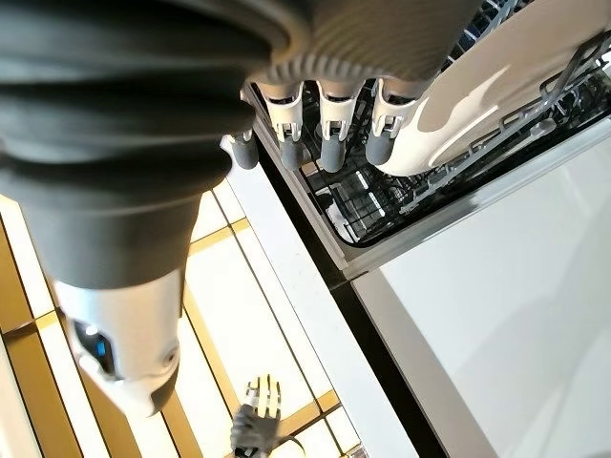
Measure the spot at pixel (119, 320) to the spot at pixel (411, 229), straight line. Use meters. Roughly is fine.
That's roughly 0.33 meters.
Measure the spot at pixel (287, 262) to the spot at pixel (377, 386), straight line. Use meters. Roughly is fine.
That's roughly 0.13 meters.
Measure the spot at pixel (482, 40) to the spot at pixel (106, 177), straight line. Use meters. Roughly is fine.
That's roughly 0.16 meters.
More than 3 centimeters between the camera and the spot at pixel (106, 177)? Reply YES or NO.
YES
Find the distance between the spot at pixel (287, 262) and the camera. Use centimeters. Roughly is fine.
Depth: 28 centimeters.
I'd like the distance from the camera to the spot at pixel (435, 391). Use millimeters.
About 278 millimeters from the camera.
